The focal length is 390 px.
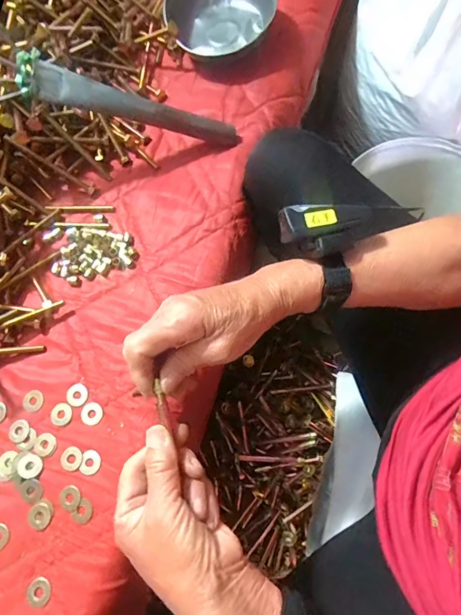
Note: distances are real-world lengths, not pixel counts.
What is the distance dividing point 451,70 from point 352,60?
162 millimetres

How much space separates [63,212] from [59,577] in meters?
0.379

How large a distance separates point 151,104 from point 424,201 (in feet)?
1.744

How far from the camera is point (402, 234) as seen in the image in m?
0.333

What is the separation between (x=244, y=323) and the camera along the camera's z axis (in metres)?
0.291

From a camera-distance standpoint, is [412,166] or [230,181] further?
[412,166]

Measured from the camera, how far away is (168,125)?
0.444 meters

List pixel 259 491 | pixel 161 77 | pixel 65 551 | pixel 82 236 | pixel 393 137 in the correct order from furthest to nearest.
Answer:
pixel 393 137 → pixel 259 491 → pixel 161 77 → pixel 82 236 → pixel 65 551

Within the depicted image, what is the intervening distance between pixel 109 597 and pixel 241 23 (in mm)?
669

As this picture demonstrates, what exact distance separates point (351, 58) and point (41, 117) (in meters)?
0.509

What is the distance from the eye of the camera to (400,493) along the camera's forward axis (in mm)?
333

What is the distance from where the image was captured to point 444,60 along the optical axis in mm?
559

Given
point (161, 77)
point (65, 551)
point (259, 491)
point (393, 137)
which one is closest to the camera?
point (65, 551)

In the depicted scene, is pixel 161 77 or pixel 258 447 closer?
pixel 161 77

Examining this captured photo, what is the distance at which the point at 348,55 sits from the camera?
657mm

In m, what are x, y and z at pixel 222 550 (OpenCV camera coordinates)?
(-0.005, 0.161, 0.259)

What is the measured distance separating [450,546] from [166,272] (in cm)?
34.7

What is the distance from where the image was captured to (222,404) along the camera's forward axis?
0.646 m

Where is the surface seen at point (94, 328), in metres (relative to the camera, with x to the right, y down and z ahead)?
(-0.147, 0.022, 0.422)

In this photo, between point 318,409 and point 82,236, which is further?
point 318,409

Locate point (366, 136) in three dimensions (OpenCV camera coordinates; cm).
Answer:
(24.8, -31.2, 71.6)

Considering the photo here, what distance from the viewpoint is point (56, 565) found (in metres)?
0.354

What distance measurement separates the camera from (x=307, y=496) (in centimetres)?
58.3
